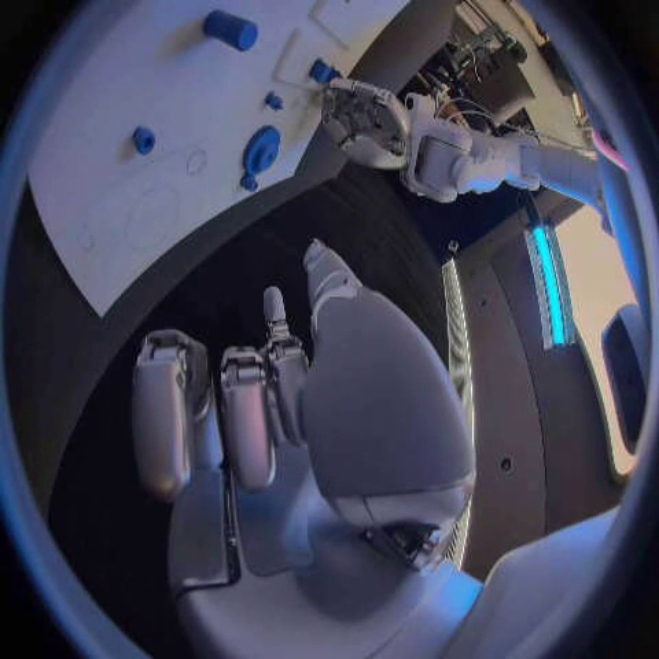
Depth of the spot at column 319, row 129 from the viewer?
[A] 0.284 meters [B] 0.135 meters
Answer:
[A] 0.284 meters
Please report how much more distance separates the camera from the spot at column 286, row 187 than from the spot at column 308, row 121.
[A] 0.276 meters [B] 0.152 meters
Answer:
[B] 0.152 meters
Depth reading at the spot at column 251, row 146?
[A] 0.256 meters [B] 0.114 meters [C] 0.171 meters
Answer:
[C] 0.171 meters
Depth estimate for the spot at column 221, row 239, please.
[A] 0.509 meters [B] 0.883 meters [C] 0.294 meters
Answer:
[C] 0.294 meters
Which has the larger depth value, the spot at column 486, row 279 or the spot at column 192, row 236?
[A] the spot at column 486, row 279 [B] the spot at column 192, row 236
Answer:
[A] the spot at column 486, row 279
